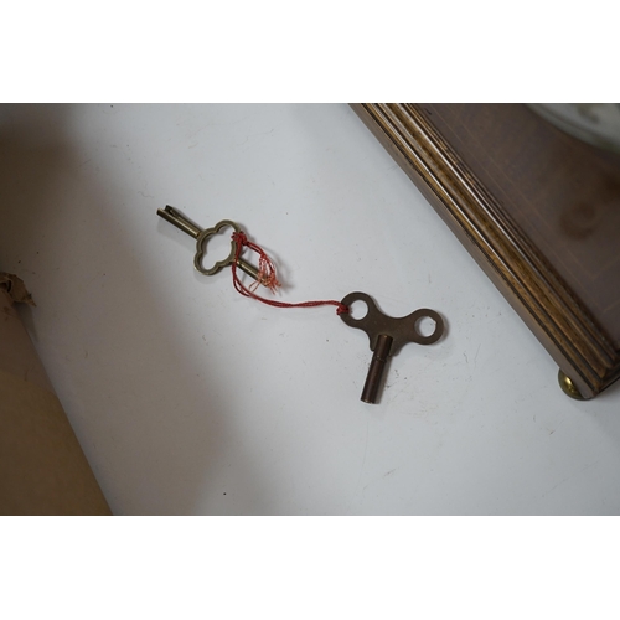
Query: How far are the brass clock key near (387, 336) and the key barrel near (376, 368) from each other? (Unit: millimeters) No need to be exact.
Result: 13 millimetres.
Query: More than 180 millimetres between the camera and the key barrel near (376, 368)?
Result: Yes.
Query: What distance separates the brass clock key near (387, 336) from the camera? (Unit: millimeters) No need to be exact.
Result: 316 millimetres.
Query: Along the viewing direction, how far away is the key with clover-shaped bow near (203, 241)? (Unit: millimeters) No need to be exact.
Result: 341 millimetres.
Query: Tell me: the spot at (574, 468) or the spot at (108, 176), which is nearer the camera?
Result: The spot at (574, 468).
